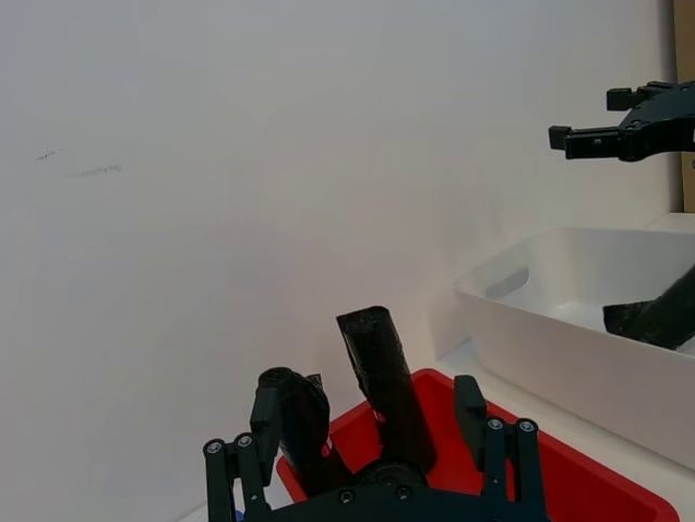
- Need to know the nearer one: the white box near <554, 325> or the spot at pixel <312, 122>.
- The white box near <554, 325>
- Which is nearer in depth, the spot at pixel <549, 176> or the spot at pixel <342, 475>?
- The spot at pixel <342, 475>
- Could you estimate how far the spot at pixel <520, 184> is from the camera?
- Roughly 59.6cm
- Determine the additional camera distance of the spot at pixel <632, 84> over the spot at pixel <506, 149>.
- Roughly 9.8cm
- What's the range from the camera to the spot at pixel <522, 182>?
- Roughly 59.7cm
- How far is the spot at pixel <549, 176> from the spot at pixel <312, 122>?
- Roughly 37.1cm
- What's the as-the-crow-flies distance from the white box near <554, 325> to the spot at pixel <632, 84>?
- Roughly 52.7cm
